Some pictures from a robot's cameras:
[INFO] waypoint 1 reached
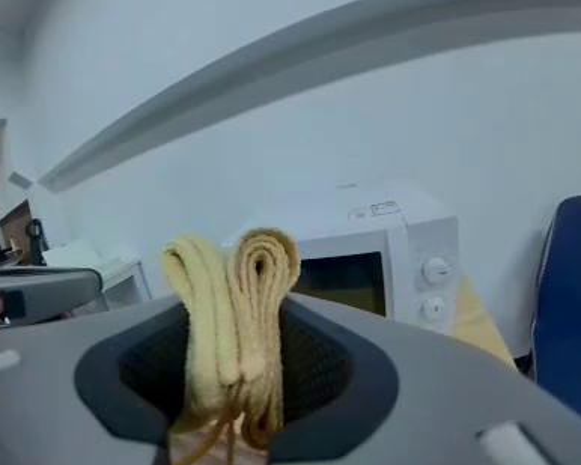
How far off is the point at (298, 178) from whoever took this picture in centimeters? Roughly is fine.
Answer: 79 cm
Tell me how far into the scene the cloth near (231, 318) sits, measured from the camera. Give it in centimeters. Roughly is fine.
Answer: 9 cm
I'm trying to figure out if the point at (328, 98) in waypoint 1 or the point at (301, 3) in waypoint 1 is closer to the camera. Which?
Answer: the point at (301, 3) in waypoint 1
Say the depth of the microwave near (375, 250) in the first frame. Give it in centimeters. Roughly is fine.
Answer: 37 cm
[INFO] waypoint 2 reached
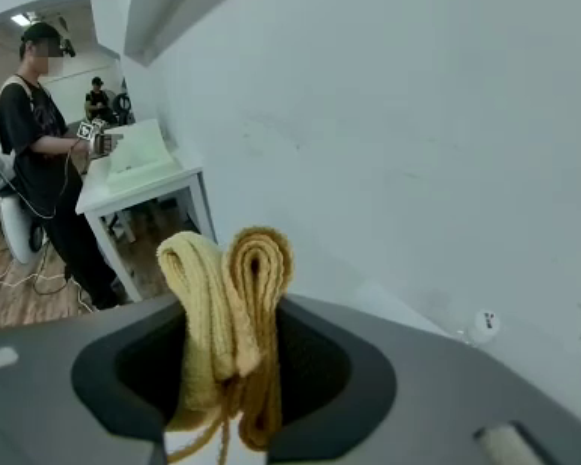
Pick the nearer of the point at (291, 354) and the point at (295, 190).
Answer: the point at (291, 354)
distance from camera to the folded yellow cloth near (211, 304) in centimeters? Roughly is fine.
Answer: 8 cm
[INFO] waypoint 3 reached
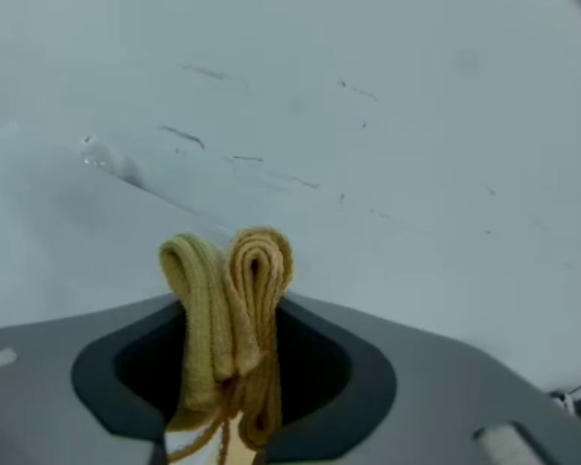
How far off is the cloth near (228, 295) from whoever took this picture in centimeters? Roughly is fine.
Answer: 9 cm
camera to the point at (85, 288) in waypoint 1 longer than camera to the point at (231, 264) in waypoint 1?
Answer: yes
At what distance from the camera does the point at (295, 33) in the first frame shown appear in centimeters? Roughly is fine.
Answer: 53 cm
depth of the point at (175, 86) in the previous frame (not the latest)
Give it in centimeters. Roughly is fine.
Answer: 85 cm
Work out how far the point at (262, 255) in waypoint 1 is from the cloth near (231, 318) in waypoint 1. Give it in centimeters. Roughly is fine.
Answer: 3 cm
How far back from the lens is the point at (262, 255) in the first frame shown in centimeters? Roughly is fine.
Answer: 10 cm
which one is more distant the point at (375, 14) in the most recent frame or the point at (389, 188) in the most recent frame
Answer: the point at (389, 188) in the most recent frame
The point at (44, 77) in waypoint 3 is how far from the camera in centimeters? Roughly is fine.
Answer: 21 cm
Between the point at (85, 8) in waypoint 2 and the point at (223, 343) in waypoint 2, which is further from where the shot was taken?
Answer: the point at (85, 8) in waypoint 2
